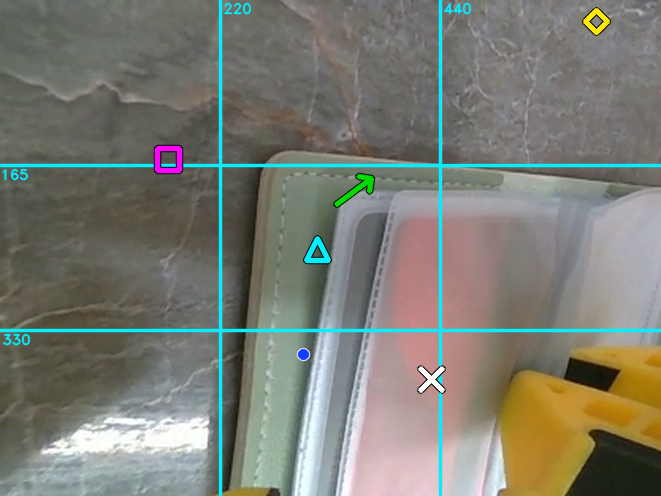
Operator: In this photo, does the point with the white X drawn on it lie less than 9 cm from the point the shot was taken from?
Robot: Nope
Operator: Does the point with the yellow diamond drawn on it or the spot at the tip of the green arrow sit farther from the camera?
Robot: The point with the yellow diamond drawn on it
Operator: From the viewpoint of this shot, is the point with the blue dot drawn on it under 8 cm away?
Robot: Nope
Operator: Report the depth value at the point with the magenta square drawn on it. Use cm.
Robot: Roughly 9.7 cm
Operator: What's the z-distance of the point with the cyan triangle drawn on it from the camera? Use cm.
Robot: Roughly 11.5 cm
